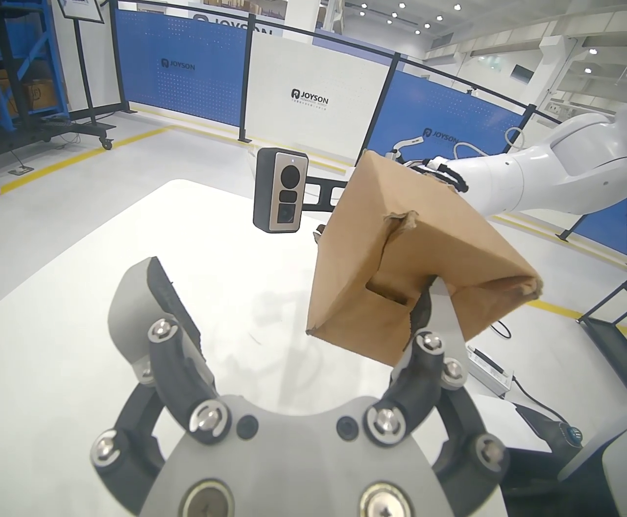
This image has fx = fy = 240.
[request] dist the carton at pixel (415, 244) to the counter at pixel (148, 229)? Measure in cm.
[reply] 42.1
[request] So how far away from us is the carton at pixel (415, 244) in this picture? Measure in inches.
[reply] 4.0
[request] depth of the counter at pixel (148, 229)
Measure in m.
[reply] 0.387
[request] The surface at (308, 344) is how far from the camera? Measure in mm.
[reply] 305
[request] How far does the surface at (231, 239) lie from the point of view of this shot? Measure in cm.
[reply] 42.4
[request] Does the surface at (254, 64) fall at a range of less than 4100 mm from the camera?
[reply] Yes
